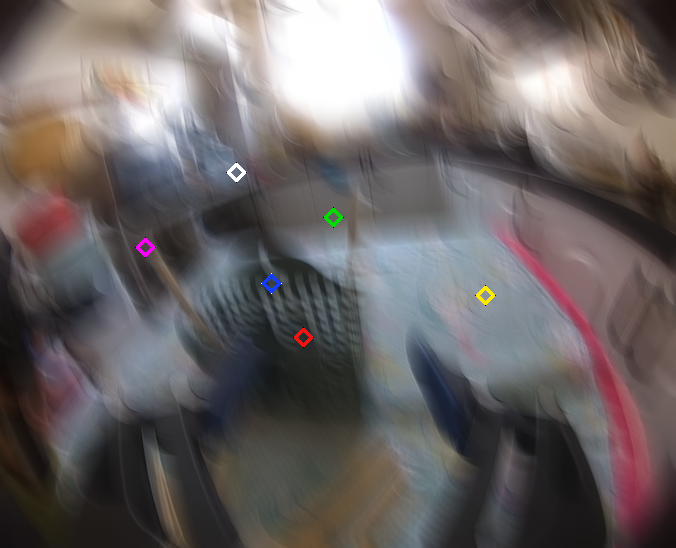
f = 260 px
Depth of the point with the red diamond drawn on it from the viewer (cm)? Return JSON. {"estimate_cm": 25}
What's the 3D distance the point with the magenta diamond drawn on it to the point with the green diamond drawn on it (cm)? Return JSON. {"estimate_cm": 126}
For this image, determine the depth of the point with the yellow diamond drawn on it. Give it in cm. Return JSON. {"estimate_cm": 36}
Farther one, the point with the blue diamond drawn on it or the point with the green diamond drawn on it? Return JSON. {"estimate": "point with the green diamond drawn on it"}
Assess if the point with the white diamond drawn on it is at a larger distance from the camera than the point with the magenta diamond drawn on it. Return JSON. {"estimate": true}
